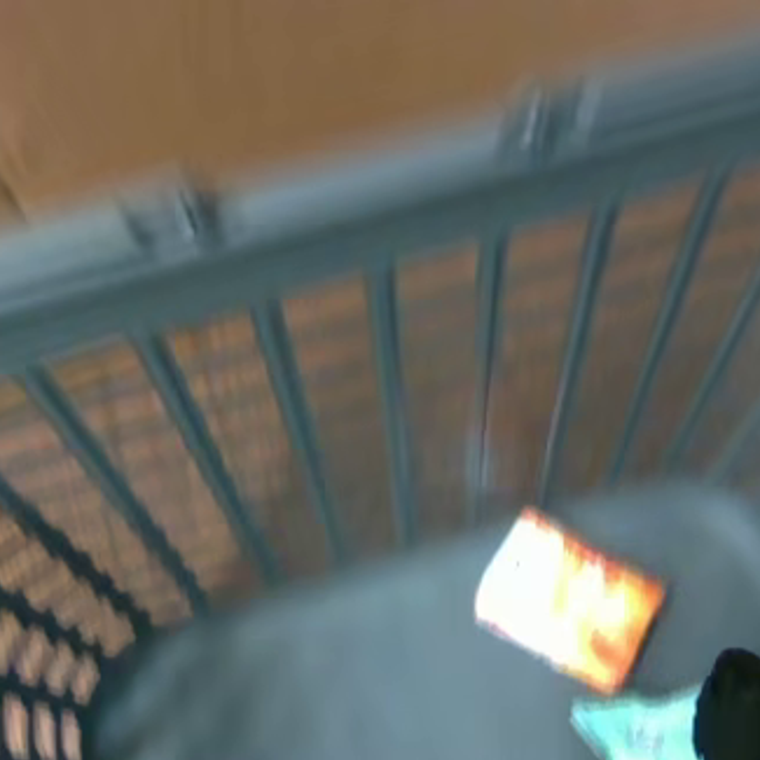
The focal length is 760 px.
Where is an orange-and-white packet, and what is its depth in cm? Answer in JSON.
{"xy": [567, 599], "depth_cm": 35.6}
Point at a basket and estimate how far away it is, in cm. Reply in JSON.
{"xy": [141, 445], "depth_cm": 26.4}
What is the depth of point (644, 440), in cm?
36.0
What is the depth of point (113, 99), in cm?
36.8
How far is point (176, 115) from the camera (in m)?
0.385
